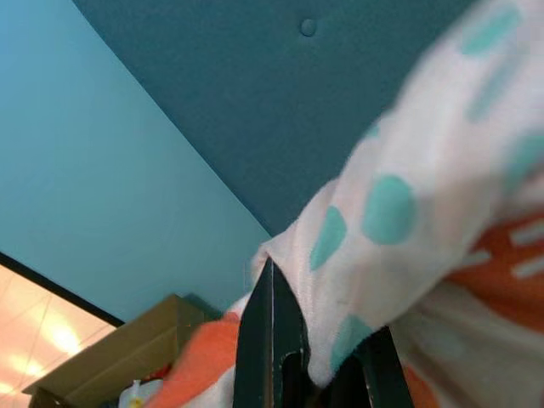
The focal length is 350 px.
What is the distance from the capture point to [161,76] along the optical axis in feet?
1.557

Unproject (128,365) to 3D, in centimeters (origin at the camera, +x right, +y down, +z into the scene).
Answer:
(-36.2, 41.8, 85.1)

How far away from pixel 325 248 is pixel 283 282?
16 mm

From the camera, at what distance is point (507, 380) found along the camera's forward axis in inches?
3.81

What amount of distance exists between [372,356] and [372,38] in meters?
0.562

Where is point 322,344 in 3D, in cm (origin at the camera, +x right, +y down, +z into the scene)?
(1.0, 2.9, 6.9)

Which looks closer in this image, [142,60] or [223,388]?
[223,388]

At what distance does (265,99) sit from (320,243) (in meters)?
0.478

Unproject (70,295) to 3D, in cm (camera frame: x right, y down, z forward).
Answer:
(-48.2, 22.9, 80.9)

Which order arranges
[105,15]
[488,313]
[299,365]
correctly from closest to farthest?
[299,365]
[488,313]
[105,15]

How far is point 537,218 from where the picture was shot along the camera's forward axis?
7.5 cm

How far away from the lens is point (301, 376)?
0.218ft

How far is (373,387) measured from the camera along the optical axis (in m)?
0.063

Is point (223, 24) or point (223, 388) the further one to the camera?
point (223, 24)

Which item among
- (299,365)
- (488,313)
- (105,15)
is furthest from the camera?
(105,15)

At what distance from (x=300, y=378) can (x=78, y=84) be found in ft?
1.988

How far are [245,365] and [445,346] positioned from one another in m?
0.062

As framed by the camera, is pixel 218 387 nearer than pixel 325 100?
Yes

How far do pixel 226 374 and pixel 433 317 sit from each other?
5.8 centimetres

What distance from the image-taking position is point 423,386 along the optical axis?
0.098 meters

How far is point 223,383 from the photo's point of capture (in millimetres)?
86

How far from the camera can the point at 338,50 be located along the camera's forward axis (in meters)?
0.527

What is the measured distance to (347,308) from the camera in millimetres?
68
